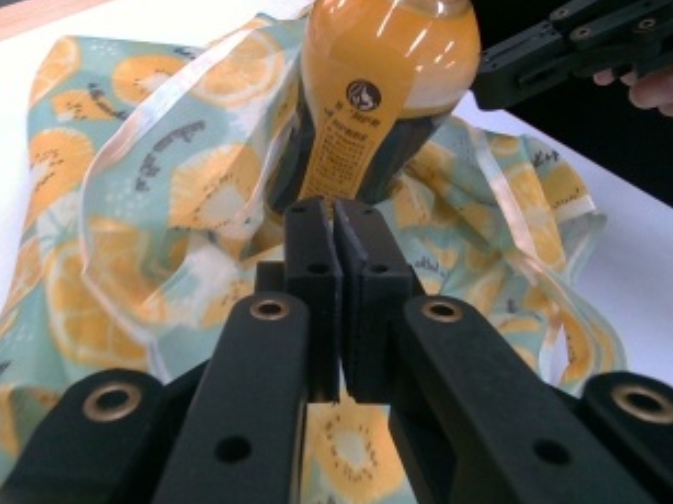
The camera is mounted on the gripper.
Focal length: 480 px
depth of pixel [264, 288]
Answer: Around 3.6 inches
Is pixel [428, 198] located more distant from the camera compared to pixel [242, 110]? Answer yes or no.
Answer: Yes
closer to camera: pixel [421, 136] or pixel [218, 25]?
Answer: Pixel [421, 136]
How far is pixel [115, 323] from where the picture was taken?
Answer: Around 5.2 inches
